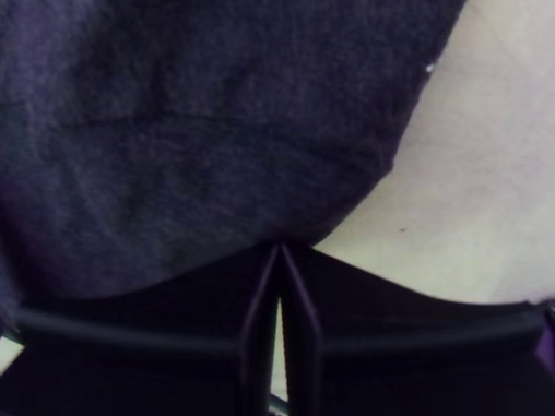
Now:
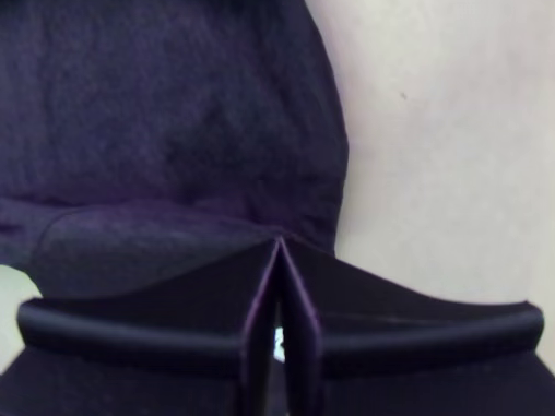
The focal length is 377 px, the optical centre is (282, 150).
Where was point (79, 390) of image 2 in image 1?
on the gripper
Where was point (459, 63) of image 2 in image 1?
out of view
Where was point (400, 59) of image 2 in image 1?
out of view
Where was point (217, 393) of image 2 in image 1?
on the gripper
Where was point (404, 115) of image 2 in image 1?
out of view
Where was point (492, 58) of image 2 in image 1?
out of view
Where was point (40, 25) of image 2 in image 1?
out of view
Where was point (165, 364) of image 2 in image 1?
on the gripper
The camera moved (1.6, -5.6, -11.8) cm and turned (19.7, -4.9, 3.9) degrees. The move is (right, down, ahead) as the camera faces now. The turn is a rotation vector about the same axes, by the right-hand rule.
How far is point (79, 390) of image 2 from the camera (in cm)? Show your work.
Same point in image 1: it moves with the camera, so can't triangulate
Estimated depth: about 3.1 cm
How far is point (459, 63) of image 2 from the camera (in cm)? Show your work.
Same point in image 1: out of view, so can't triangulate
Estimated depth: about 16.3 cm
